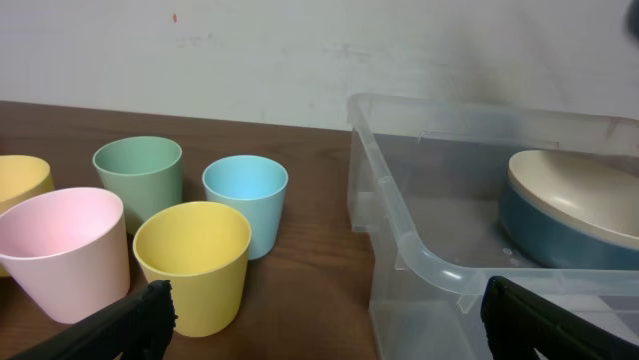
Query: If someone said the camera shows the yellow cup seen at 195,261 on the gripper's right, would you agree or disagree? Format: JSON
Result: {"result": "disagree"}
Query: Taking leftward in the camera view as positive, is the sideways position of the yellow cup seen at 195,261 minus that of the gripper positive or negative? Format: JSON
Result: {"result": "positive"}
